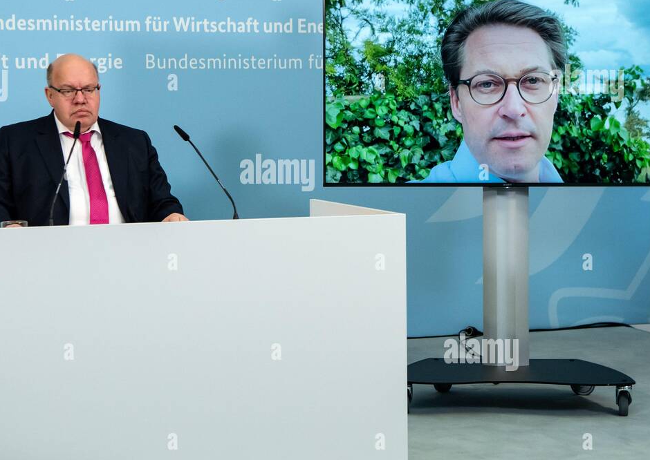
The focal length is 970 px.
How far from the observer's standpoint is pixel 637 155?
4017 mm

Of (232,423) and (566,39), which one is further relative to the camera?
(566,39)

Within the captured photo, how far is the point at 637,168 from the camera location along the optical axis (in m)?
4.03

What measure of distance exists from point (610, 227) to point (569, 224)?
0.26 metres

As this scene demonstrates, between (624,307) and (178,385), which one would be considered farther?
(624,307)

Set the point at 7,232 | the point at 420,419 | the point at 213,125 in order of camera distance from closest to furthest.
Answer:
the point at 7,232 < the point at 420,419 < the point at 213,125

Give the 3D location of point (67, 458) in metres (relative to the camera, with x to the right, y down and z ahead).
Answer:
(-0.66, 0.59, 2.47)

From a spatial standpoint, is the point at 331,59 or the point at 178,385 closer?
the point at 178,385

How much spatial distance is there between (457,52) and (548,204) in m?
1.81

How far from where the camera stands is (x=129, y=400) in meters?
2.52

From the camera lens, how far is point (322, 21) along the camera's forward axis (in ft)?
16.5

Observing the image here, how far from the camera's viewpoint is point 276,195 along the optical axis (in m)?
5.12

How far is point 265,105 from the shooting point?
16.6 ft

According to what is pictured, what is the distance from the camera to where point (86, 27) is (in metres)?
4.70

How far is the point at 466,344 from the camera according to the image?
191 inches

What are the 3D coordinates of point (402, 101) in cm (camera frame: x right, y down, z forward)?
(32, -53, 400)

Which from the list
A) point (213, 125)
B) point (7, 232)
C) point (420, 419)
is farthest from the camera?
point (213, 125)

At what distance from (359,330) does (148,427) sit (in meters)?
0.64

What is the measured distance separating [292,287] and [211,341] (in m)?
0.27

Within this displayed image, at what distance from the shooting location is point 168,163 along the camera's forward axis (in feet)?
16.2

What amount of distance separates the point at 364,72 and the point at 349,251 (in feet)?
4.77

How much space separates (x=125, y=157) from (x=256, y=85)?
62.2 inches

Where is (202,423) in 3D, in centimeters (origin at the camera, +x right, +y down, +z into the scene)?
(-33, 52, 259)
